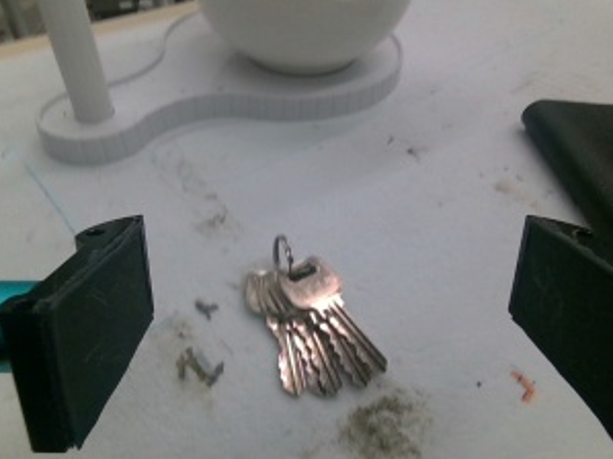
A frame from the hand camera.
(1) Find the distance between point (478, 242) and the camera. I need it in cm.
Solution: 20.5 cm
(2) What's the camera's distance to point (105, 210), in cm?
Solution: 20.4 cm
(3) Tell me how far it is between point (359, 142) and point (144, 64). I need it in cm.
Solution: 14.6 cm
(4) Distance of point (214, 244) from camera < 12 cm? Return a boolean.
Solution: false
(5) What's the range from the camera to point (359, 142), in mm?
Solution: 255 mm
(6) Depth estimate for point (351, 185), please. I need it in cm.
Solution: 22.8 cm
